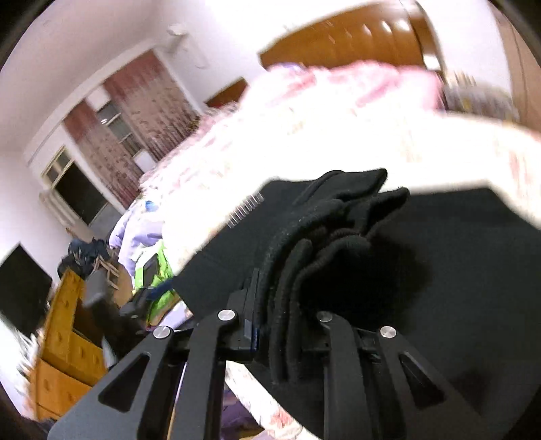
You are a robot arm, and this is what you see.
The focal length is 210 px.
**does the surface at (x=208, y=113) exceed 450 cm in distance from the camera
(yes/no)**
no

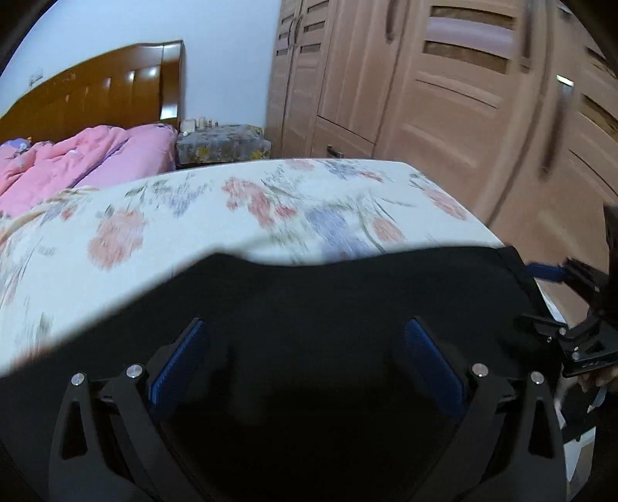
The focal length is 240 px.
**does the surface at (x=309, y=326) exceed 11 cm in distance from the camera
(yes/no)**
yes

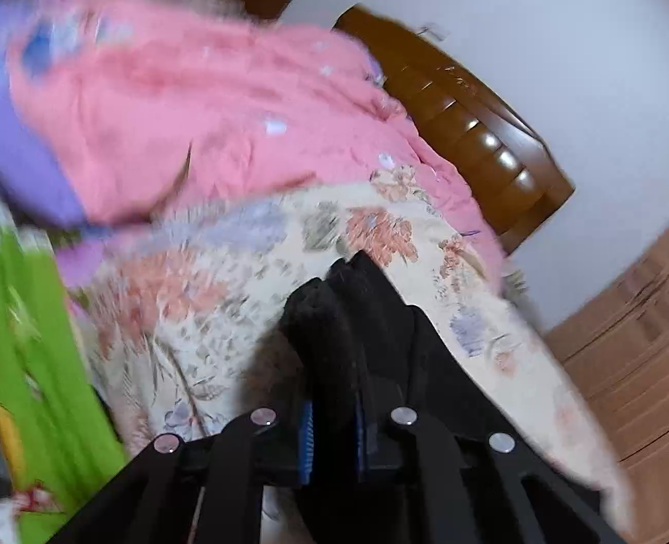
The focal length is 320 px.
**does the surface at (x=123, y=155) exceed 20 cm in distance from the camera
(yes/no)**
yes

